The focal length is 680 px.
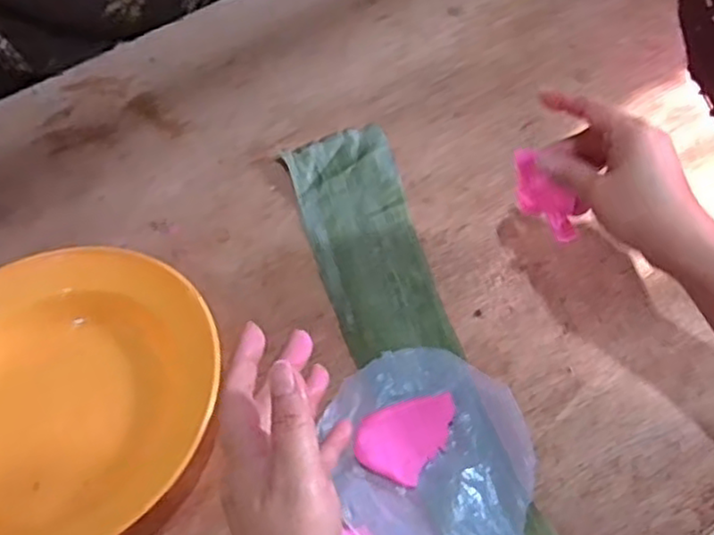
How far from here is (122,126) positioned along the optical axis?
2.181ft

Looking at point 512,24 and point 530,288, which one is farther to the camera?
point 512,24

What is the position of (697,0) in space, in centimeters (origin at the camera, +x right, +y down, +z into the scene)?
(29.3, -23.1, 54.9)

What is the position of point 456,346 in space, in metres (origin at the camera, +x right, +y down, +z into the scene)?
(0.074, 0.056, 0.478)

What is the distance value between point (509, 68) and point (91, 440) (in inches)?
17.42

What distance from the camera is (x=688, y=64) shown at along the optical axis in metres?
0.559

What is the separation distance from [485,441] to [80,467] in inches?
10.53

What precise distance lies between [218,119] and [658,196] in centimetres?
40.8

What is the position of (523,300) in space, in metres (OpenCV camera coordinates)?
(0.126, 0.025, 0.490)

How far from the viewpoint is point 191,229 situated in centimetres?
58.7

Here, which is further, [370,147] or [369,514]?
[370,147]

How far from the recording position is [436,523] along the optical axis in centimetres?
41.5

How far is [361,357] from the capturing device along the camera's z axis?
0.488 metres

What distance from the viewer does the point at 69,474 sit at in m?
0.494

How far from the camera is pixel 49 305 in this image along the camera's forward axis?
20.88 inches

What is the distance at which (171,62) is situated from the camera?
70.1 centimetres

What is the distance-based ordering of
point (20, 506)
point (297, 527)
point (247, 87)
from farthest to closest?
point (247, 87) > point (20, 506) > point (297, 527)

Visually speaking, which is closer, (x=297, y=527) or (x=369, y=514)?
(x=297, y=527)

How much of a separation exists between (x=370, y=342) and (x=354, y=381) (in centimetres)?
3.2

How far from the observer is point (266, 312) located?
525mm

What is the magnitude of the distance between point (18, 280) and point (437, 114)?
1.113 feet

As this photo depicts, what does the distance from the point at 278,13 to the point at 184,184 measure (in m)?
0.213

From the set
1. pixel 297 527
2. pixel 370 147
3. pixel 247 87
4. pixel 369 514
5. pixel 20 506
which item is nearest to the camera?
pixel 297 527
